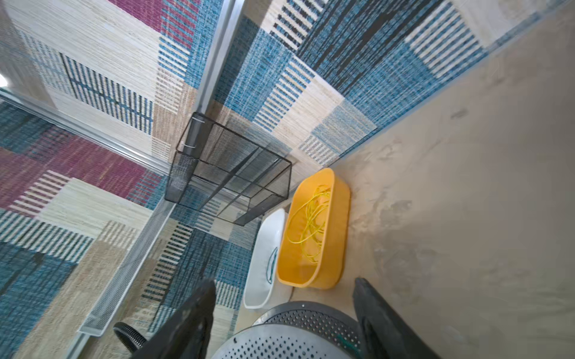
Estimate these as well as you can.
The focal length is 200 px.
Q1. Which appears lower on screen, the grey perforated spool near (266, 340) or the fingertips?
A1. The grey perforated spool near (266, 340).

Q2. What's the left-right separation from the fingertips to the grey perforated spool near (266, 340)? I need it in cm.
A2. Left by 1.3 centimeters.

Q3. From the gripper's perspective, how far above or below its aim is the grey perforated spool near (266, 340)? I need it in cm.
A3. Down by 10.2 centimeters.

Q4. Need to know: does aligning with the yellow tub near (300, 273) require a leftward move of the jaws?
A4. No.

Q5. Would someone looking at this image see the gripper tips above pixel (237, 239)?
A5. No.

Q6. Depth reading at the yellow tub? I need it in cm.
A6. 48.2 centimeters.

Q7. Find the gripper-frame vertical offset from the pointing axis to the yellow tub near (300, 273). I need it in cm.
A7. Down by 32.2 centimeters.

